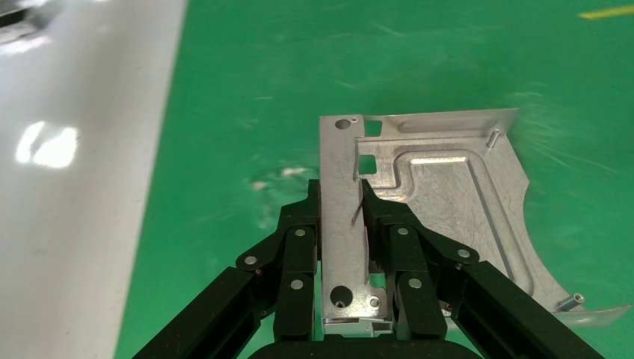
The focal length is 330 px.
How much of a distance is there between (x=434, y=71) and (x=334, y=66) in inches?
2.85

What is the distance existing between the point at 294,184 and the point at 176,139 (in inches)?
3.92

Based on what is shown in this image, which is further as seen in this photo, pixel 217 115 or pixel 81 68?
pixel 81 68

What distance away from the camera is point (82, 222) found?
0.337 metres

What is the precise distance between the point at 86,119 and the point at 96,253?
16.0cm

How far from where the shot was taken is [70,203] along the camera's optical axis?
34.7 cm

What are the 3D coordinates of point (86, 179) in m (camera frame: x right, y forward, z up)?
(-0.252, 0.351, 0.005)

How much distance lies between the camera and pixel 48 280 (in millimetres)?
326

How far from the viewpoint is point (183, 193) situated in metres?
0.229

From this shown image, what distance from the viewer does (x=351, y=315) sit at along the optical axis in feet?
0.396

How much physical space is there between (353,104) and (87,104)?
335 mm

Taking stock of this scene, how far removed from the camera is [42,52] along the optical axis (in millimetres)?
420

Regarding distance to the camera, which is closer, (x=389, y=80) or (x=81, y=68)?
(x=389, y=80)

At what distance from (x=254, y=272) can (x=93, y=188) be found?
32.8 cm

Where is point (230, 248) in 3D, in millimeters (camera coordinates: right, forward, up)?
(-57, 211, -42)

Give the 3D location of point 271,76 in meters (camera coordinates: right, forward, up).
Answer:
(-0.035, 0.249, 0.082)

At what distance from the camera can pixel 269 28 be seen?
0.265 meters

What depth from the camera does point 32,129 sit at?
1.270 feet

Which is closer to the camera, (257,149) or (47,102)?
(257,149)

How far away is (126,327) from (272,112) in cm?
17.3

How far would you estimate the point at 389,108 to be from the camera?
0.226 meters
